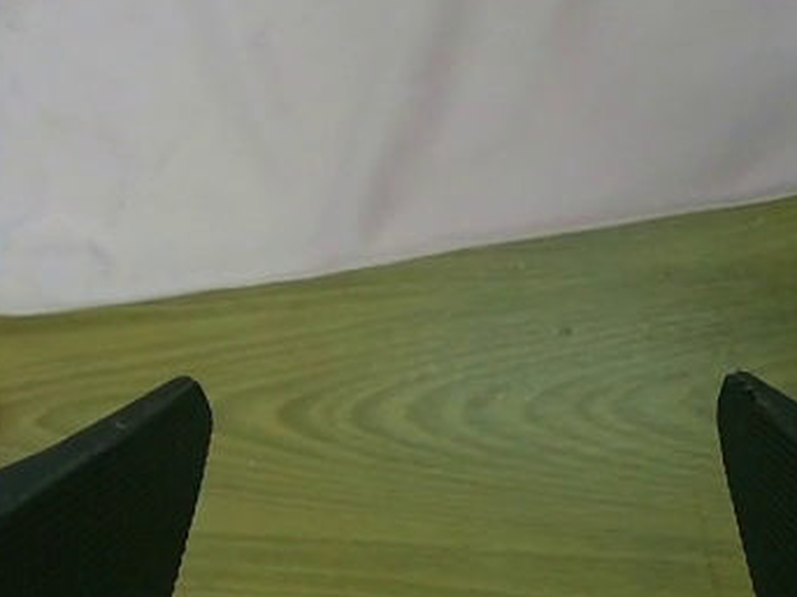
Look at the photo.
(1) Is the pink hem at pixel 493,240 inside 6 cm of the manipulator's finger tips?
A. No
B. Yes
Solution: A
